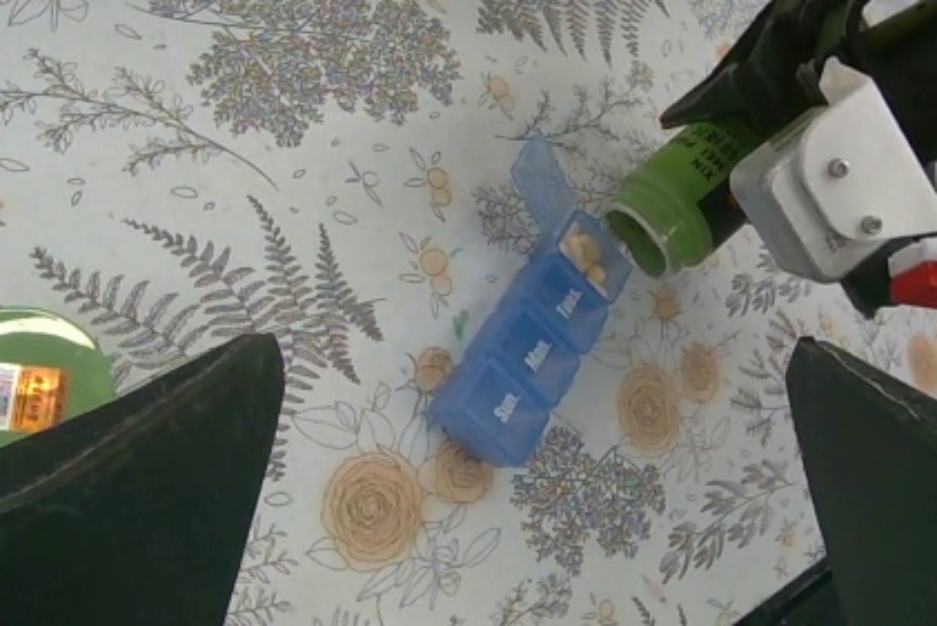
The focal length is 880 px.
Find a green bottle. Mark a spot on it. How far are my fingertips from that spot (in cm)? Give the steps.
Where the fingertips would meet: at (535, 359), depth ≈ 14.9 cm
Green bottle: at (673, 212), depth ≈ 34.9 cm
Forward = object depth - fingertip depth = 34.9 - 14.9 = 20.0 cm
Right of the fingertips ≈ 5.3 cm
Down from the fingertips ≈ -3.4 cm
Straight-line distance = √(forward² + right² + down²) = √(20.0² + 5.3² + (-3.4)²) = 21.0 cm
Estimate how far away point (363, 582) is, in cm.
30.2
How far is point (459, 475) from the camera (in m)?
0.34
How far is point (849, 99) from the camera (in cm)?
24.6
